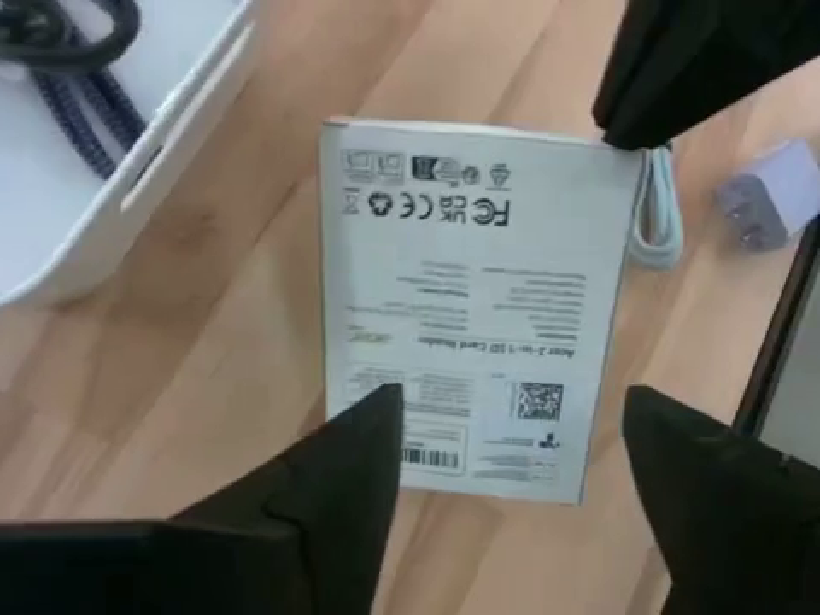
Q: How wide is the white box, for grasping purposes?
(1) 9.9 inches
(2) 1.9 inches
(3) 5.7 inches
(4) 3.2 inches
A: (4)
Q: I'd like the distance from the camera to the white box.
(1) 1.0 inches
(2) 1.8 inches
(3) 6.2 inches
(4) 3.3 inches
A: (3)
